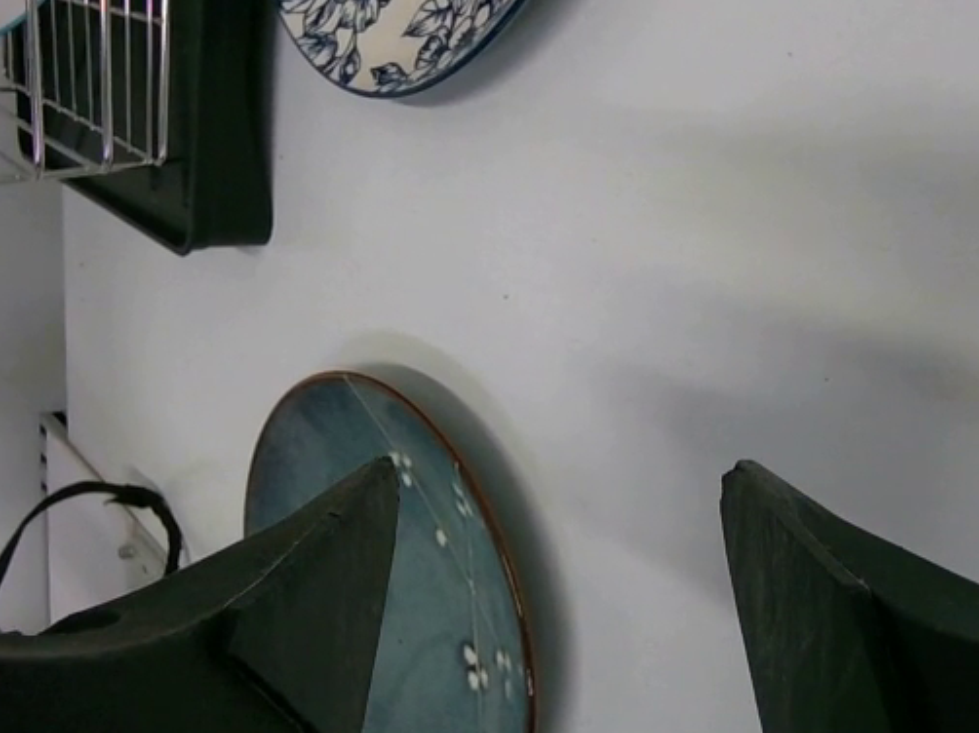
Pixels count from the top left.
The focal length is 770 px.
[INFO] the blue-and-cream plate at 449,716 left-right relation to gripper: left
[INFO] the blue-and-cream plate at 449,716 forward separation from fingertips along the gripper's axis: 0.02 m
